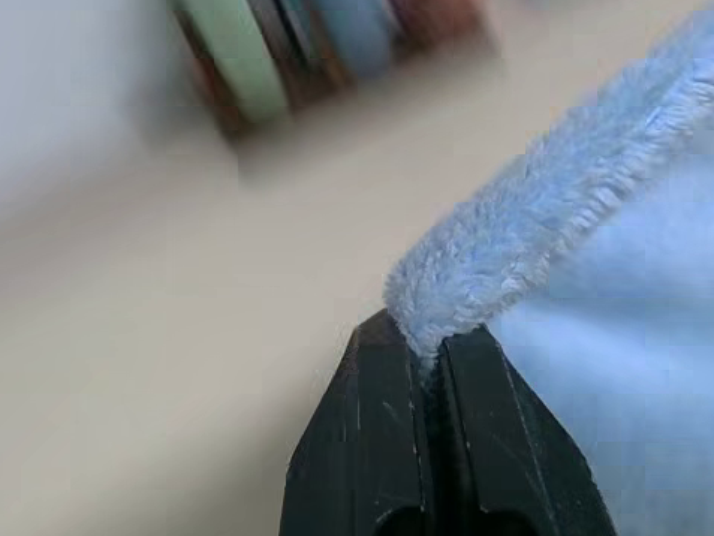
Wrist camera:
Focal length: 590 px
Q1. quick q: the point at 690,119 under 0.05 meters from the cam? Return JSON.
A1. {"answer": false}

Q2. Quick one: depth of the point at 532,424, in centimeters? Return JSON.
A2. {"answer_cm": 7.0}

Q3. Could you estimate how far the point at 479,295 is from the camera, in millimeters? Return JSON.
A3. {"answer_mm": 86}

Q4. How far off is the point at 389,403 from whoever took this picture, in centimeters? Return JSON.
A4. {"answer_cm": 7.2}

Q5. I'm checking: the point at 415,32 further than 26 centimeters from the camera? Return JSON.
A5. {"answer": true}

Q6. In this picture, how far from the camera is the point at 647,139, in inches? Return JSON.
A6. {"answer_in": 3.4}

